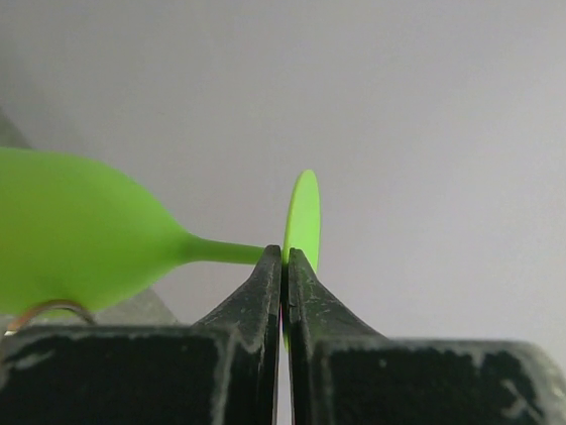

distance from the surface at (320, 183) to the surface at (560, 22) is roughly 30cm
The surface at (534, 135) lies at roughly 42cm from the camera.
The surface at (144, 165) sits 55cm from the camera.
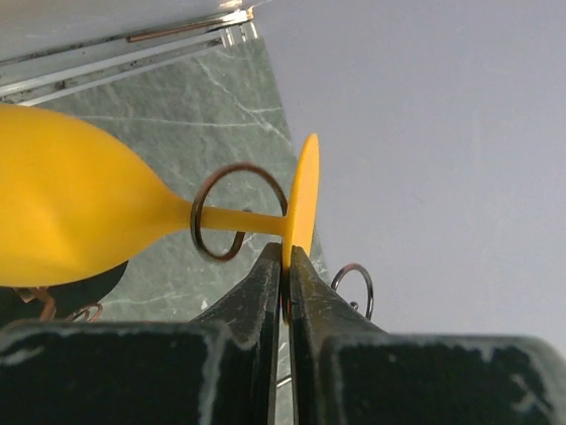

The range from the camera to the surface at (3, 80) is 39cm.
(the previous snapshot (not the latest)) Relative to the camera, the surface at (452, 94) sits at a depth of 40cm.
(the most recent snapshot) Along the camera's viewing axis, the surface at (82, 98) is 43cm out.
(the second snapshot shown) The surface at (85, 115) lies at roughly 43cm from the camera.
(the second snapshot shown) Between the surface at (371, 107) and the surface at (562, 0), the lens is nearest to the surface at (562, 0).
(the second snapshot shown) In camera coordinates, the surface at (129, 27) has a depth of 45cm.
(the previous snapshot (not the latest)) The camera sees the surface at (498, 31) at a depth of 35cm.
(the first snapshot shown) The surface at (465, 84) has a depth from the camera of 39cm.
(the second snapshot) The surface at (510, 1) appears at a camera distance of 38cm.
